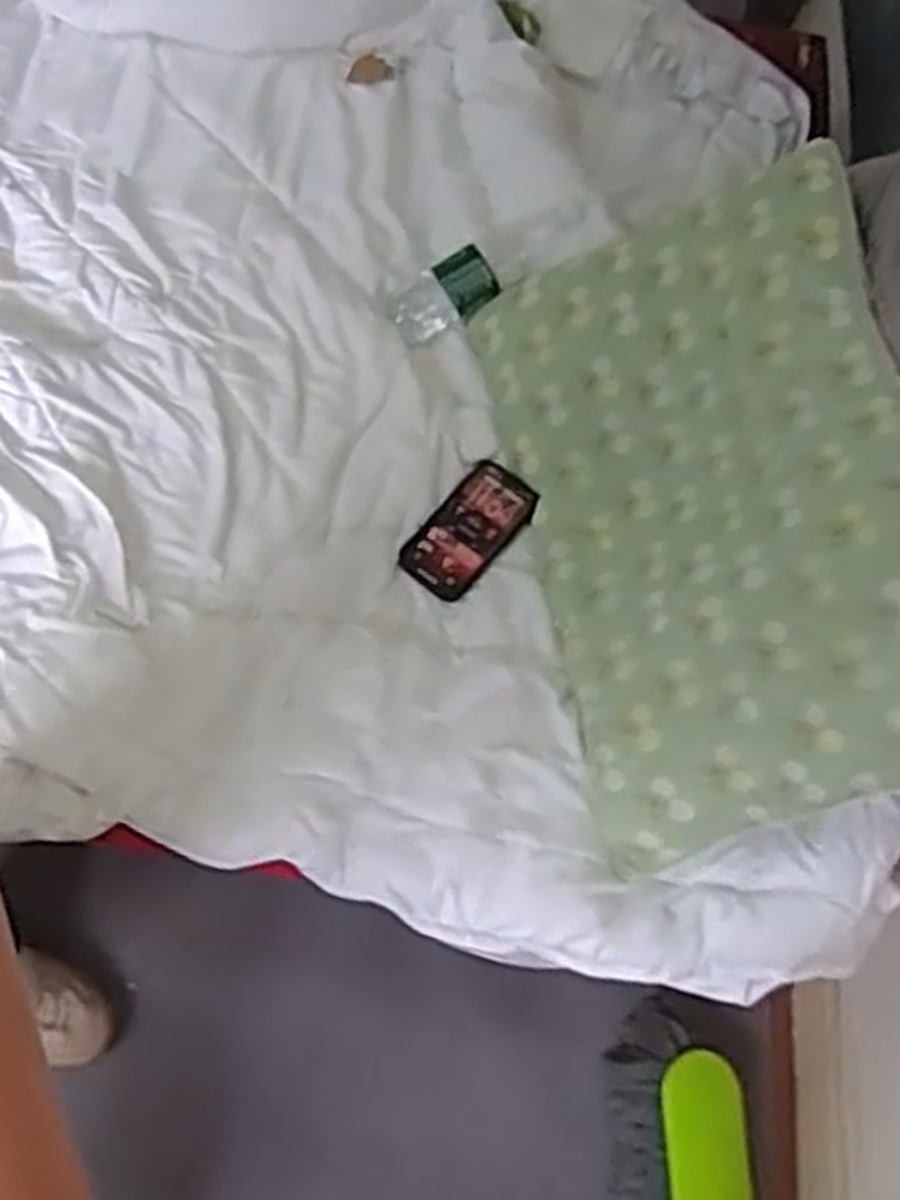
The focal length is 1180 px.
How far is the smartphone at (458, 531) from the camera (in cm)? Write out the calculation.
Edges: (518, 474), (418, 586)
Real span across the view ≈ 15.0 cm
Apparent span = √((518 - 418)² + (586 - 474)²) = 150 px
Distance from the camera = focal length · real span / apparent span = 1180 · 15.0 / 150 = 118.0 cm
